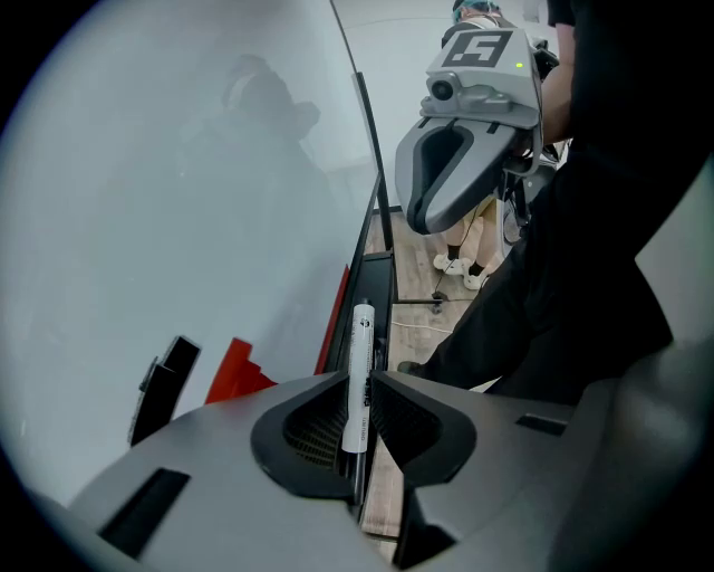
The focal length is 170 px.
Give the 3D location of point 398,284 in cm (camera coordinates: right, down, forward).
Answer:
(31.1, -2.0, 125.2)

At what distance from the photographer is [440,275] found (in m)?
1.215

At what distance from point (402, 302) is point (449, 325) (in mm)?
332

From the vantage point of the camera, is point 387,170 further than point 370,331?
Yes

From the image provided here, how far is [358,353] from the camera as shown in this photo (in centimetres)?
11.1

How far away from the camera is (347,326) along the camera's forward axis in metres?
0.162

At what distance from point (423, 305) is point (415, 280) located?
225mm

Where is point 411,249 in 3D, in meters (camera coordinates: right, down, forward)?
(0.479, -0.335, 1.459)

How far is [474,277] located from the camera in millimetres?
1088

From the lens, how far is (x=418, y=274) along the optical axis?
1269 millimetres

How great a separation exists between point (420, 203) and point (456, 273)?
1.274m

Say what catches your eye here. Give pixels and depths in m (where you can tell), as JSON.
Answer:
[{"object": "black eraser-like block", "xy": [161, 384]}, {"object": "dark ledge", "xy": [376, 279]}, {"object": "whiteboard marker", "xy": [360, 360], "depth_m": 0.110}]

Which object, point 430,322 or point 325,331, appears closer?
point 325,331

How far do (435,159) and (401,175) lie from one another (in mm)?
37

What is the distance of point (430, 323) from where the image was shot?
997mm

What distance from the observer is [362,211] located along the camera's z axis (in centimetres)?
26.8

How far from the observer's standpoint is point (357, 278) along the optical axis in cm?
19.8

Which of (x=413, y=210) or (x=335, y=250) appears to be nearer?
(x=413, y=210)
